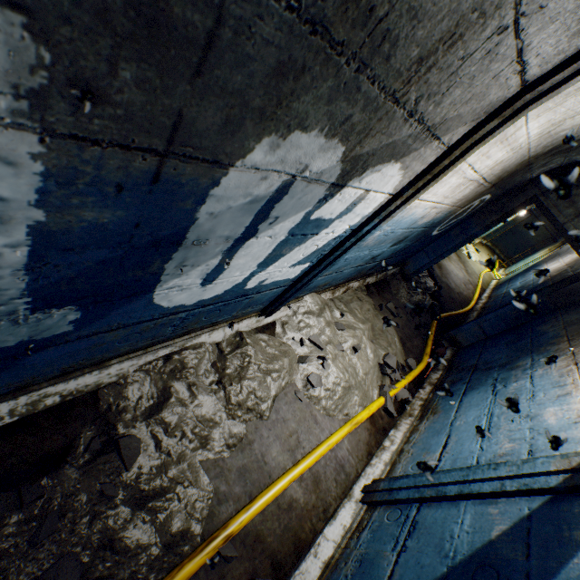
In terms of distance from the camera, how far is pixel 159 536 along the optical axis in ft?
4.72

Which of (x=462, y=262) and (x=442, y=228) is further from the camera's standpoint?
(x=462, y=262)

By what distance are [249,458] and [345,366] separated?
1335 mm

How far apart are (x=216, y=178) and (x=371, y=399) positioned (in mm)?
2899

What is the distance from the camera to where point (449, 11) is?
68 centimetres

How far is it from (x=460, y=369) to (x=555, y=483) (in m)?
2.60

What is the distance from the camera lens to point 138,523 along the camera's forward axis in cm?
143

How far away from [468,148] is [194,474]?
2.36 meters

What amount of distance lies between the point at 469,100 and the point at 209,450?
7.41 feet

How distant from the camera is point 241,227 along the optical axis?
3.56 ft

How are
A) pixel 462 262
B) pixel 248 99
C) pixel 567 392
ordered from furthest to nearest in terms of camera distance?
pixel 462 262 > pixel 567 392 > pixel 248 99

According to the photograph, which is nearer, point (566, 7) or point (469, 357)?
point (566, 7)

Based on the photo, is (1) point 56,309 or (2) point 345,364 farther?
(2) point 345,364

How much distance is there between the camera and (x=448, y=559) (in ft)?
4.64

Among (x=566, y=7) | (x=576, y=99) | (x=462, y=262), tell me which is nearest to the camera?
(x=566, y=7)

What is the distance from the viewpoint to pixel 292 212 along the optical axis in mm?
1188

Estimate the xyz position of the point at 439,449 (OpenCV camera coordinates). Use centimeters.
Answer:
(122, 129, 235)

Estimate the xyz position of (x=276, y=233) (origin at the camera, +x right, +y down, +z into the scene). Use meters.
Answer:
(-0.06, -0.25, 1.29)

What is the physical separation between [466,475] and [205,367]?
184 centimetres

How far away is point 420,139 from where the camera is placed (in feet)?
3.94

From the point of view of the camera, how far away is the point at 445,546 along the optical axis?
1.49 metres

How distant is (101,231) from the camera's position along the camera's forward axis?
0.73 metres

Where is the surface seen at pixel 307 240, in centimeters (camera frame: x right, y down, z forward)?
(10, -27, 158)
